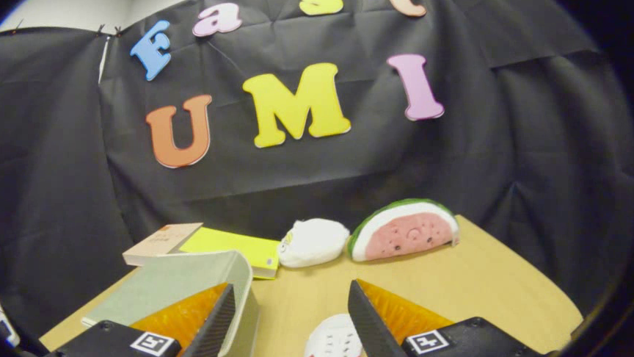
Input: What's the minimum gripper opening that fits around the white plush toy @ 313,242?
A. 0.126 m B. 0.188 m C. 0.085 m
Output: B.
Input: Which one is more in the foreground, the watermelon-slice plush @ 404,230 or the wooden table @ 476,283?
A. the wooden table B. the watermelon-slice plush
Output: A.
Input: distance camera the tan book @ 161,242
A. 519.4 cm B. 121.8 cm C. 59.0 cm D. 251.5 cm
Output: C.
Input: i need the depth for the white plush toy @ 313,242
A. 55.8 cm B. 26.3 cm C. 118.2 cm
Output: A.
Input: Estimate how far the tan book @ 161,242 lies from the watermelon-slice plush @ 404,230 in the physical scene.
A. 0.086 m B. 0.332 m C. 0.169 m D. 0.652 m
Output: D.
